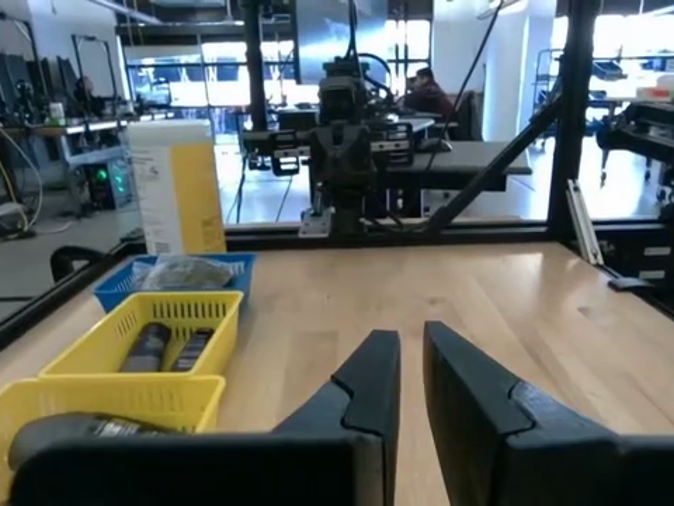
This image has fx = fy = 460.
Query: What's the camera's distance to the point at [173, 79]?
(A) 4.3 m (B) 15.3 m (C) 8.1 m (D) 2.3 m
Result: (A) 4.3 m
Query: Kindly provide the distance between the point at [173, 79] and the point at [614, 391].
(A) 2.1 m (B) 4.6 m
Result: (B) 4.6 m
Query: Give me the range from the camera to the point at [62, 218].
(A) 2.1 m (B) 4.0 m (C) 14.4 m (D) 7.6 m
Result: (B) 4.0 m
